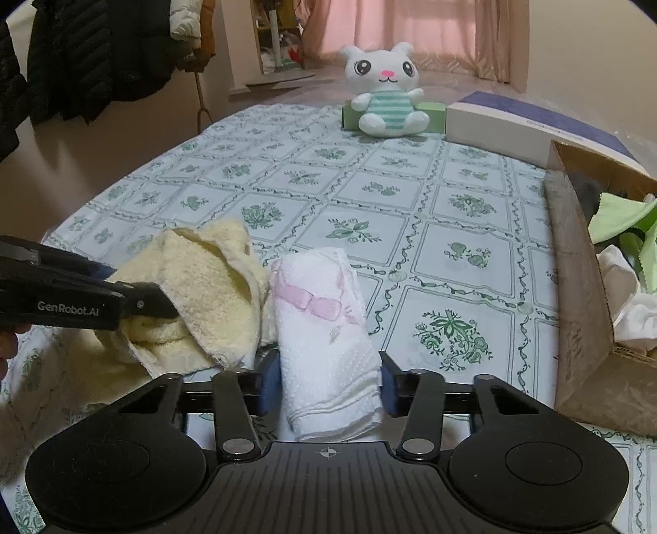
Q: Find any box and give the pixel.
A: column 583, row 312
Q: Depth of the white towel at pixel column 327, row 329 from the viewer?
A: roughly 13.9 centimetres
